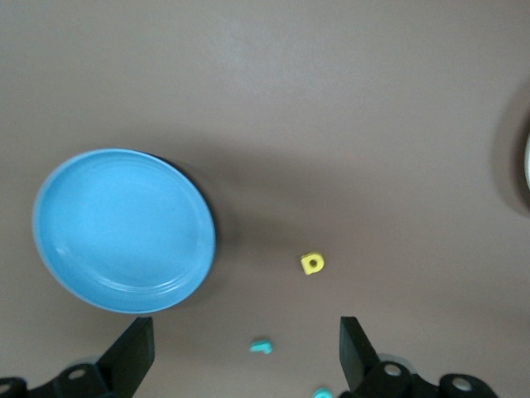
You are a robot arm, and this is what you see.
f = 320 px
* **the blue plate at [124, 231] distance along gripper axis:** 21.8 cm
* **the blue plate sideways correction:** 16.0 cm left
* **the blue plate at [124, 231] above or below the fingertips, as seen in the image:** above
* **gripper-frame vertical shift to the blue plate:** 0.8 cm up
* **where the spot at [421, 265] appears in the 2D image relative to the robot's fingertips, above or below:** above
